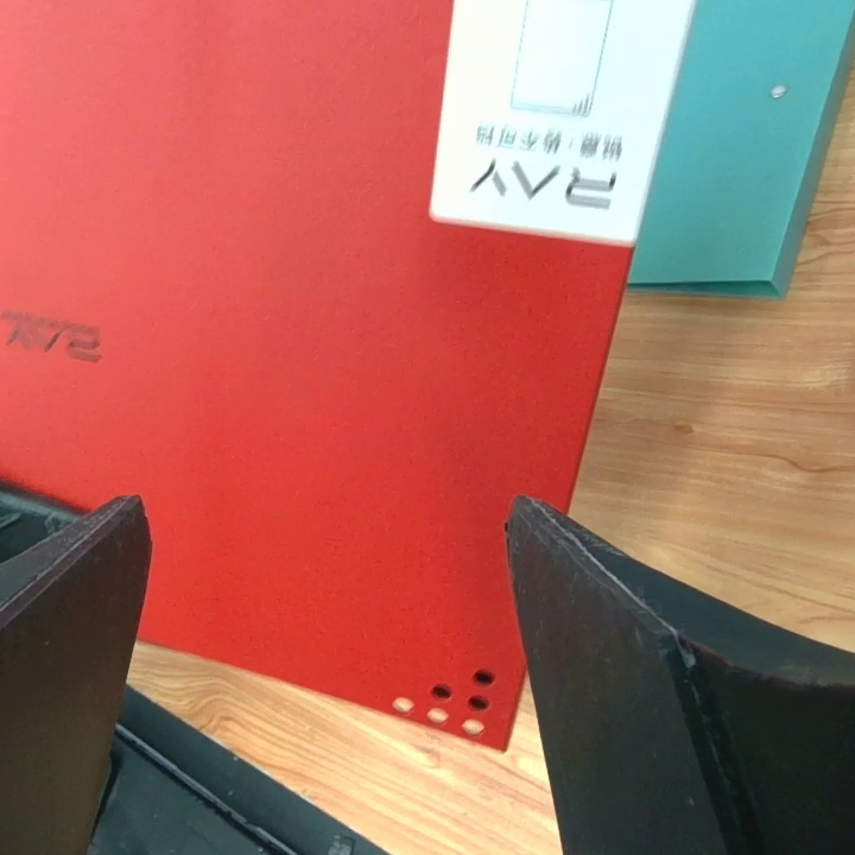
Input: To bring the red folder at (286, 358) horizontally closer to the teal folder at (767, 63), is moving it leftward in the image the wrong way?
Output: yes
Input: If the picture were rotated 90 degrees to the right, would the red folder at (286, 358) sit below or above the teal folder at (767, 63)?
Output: above
